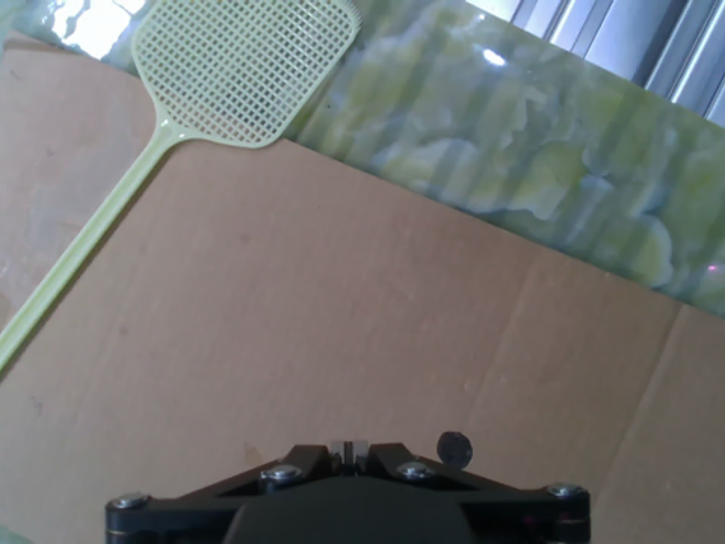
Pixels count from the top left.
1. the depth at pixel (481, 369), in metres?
About 0.408m.
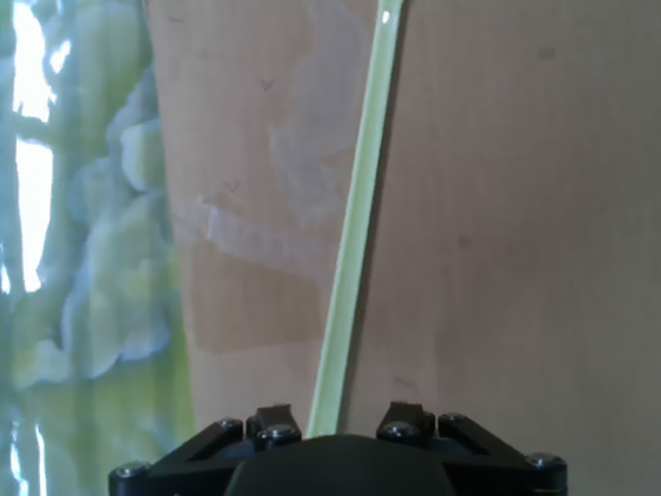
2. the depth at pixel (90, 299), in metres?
About 0.299m.
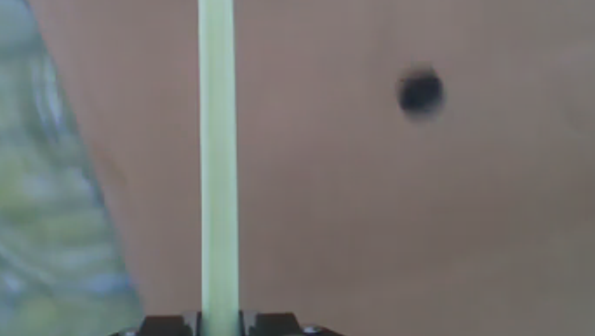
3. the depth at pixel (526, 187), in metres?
About 0.377m.
